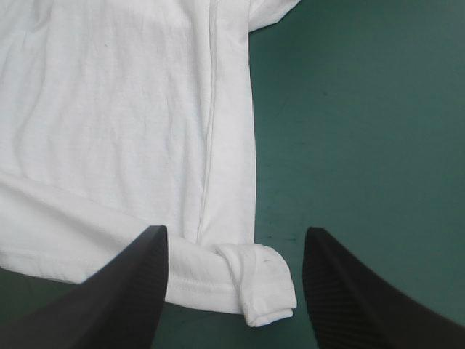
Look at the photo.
**Question:** distance left right from fingers to the T-shirt at (117, 124)?
(1) 4 inches to the left
(2) 4 inches to the right
**Answer:** 1

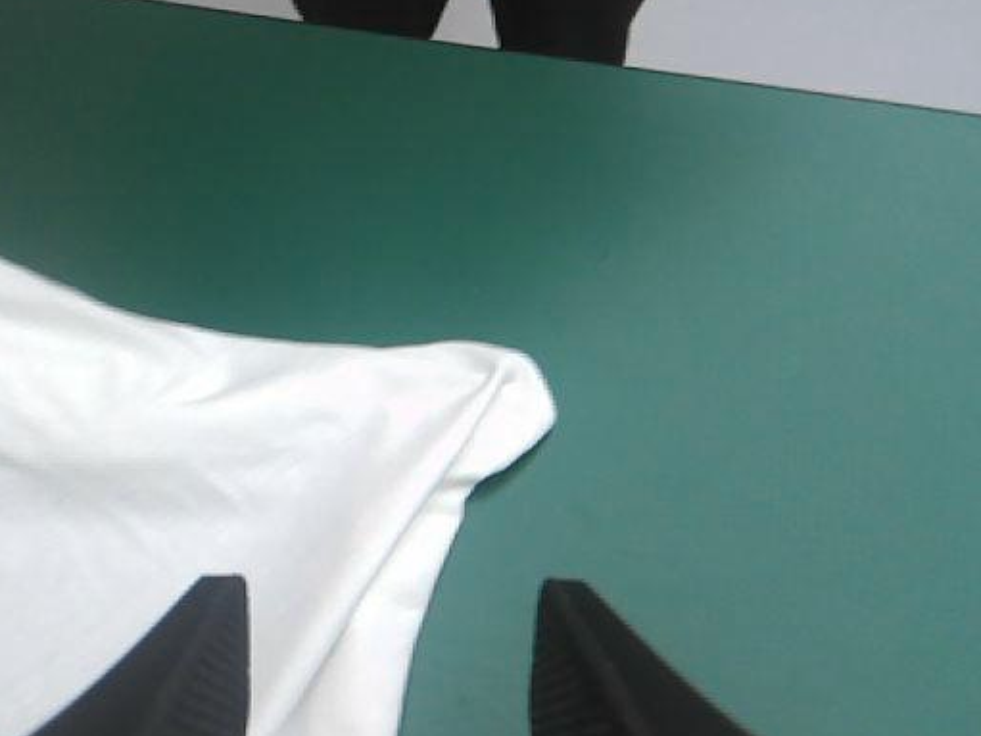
**Question:** distance left right from fingers to the T-shirt at (56, 479)?
(1) 6 inches to the right
(2) 6 inches to the left
**Answer:** 2

